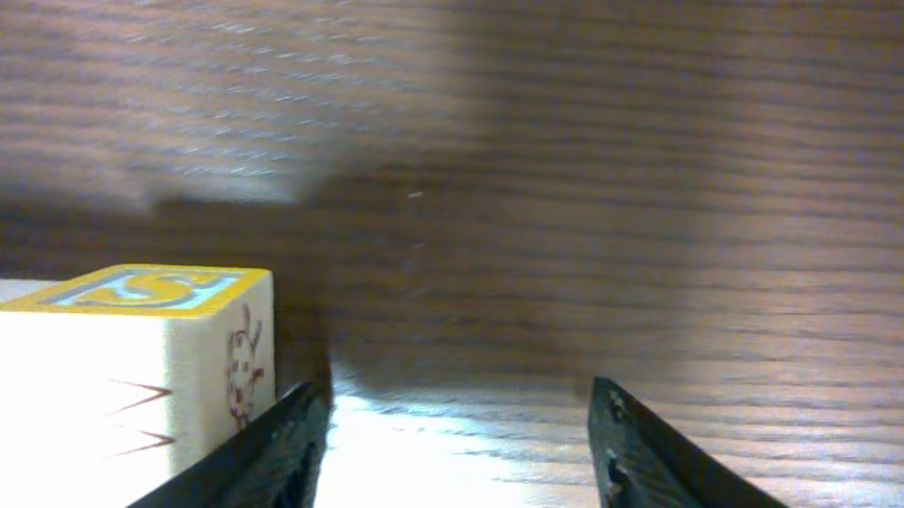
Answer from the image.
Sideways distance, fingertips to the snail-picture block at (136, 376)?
left by 1.7 in
